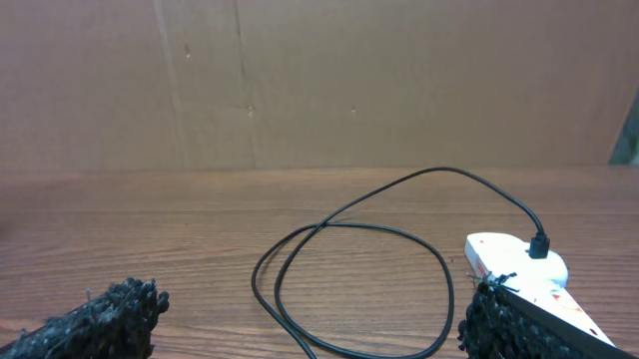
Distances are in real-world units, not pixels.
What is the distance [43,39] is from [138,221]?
0.40 metres

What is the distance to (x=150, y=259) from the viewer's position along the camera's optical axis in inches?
15.91

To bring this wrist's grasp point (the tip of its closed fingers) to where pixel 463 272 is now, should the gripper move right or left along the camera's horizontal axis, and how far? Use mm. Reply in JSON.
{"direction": "right", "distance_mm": 161}

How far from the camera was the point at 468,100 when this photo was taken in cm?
56.0

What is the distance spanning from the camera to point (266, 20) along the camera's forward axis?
1.757 ft

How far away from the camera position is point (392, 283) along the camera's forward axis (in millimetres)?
346

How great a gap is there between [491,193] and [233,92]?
1.548 ft

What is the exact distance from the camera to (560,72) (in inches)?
20.81

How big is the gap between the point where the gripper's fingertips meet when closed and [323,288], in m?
0.26

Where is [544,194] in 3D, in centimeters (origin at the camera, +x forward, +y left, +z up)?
(49.4, -35.0, -2.6)

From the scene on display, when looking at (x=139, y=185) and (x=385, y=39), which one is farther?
(x=139, y=185)

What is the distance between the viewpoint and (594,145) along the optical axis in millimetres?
575

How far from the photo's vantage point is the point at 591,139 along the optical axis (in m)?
0.57

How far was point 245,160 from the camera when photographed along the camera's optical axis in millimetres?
645

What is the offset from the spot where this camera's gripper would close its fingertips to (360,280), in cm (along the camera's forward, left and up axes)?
(25.8, -4.8, -7.7)

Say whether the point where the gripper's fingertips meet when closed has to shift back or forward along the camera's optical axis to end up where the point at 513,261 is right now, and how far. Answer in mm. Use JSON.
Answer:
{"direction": "forward", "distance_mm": 191}

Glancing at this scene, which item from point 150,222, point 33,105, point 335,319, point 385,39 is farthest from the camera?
point 33,105

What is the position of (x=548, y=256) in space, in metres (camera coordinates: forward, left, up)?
(0.286, -0.206, -0.070)

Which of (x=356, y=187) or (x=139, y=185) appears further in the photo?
(x=139, y=185)

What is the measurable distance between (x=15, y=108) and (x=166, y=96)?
31.9 cm

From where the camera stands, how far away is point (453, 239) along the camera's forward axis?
408 mm

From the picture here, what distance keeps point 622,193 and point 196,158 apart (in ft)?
2.38

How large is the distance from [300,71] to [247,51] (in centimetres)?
9.7

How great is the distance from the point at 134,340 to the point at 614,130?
752 millimetres

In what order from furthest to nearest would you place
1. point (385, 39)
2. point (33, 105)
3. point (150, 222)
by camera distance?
1. point (33, 105)
2. point (385, 39)
3. point (150, 222)

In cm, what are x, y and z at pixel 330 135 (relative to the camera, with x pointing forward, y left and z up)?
(60.9, -2.7, 8.0)

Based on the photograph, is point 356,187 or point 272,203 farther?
point 356,187
